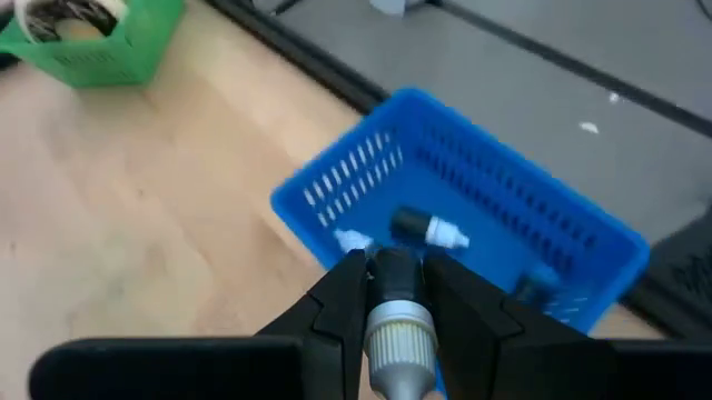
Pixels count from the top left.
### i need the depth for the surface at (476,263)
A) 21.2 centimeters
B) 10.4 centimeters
A

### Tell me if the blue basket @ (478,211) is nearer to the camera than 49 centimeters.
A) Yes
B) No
A

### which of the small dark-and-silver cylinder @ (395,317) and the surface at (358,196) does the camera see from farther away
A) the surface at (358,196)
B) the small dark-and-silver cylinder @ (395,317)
A

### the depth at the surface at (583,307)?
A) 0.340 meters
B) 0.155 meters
B

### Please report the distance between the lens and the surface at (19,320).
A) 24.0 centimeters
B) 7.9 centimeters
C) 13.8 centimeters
A

